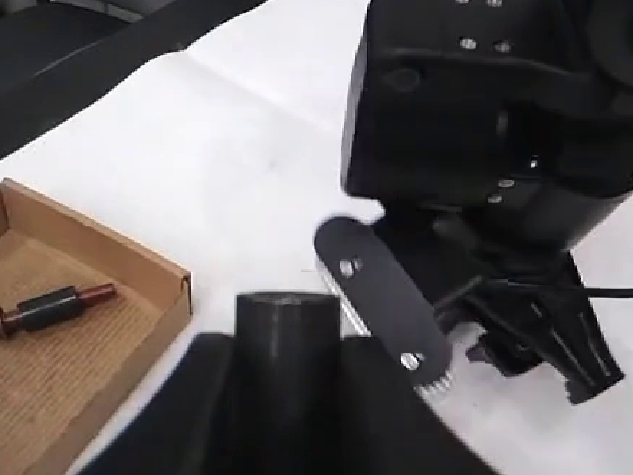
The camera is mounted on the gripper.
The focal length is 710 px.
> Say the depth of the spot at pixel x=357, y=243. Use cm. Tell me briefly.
From the viewpoint of this photo, the spot at pixel x=357, y=243 is 27.5 cm away.
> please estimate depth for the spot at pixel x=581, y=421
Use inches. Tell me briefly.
From the lens, the spot at pixel x=581, y=421 is about 15.8 in away.
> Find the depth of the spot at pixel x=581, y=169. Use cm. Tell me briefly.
Measured from the camera, the spot at pixel x=581, y=169 is 24.3 cm away.
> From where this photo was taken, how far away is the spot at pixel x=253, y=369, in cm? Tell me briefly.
The depth of the spot at pixel x=253, y=369 is 10.8 cm.
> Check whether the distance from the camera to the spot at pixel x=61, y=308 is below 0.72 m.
Yep.
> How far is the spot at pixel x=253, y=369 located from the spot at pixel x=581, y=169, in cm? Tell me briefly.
The distance from the spot at pixel x=253, y=369 to the spot at pixel x=581, y=169 is 17.2 cm.
